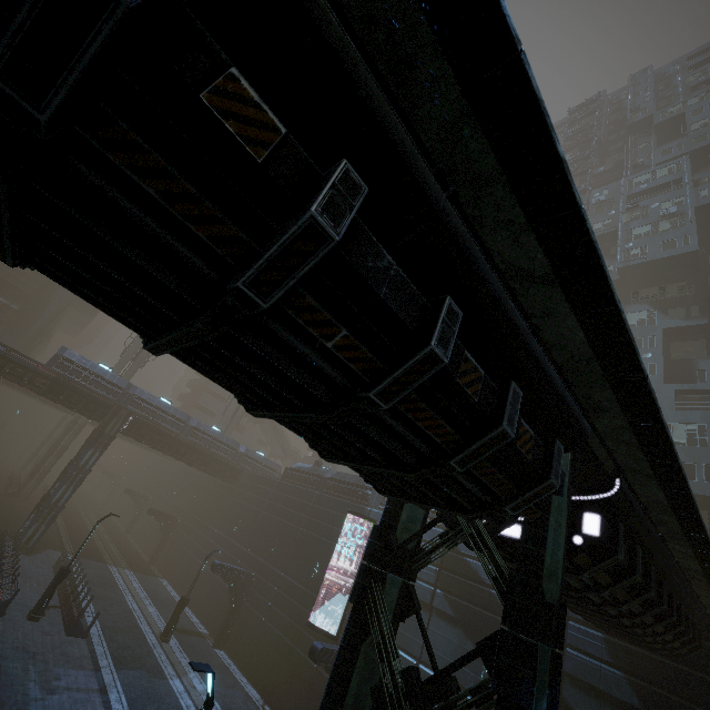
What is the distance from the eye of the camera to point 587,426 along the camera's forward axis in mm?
4844

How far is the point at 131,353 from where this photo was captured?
40906 mm

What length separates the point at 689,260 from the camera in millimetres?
32500

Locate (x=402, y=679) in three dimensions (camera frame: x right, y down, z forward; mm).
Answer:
(662, 4556, 4984)

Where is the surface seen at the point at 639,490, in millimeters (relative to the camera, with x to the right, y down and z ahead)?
(5492, 2623, 6852)

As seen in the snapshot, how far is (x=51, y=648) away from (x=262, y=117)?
25837 mm

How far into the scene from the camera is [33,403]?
231 ft

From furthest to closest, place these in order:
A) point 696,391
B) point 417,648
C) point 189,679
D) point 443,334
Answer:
point 696,391 → point 189,679 → point 417,648 → point 443,334

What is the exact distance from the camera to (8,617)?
59.2 ft

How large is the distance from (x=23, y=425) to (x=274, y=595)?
73.4 meters

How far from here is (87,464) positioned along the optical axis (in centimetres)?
3095

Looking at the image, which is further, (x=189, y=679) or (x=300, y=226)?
(x=189, y=679)

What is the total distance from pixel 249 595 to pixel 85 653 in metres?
10.8

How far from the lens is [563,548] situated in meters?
5.43

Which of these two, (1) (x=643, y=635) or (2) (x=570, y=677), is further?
(2) (x=570, y=677)

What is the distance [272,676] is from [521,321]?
27.7 metres

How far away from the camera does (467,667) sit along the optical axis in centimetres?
1575

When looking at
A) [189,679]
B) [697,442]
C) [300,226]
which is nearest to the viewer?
[300,226]

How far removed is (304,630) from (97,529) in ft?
114

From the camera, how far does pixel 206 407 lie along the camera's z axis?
59094 millimetres

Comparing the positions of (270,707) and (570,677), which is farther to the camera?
(270,707)

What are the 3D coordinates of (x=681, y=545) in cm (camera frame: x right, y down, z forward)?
(774, 451, 841)

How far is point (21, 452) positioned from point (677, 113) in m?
119
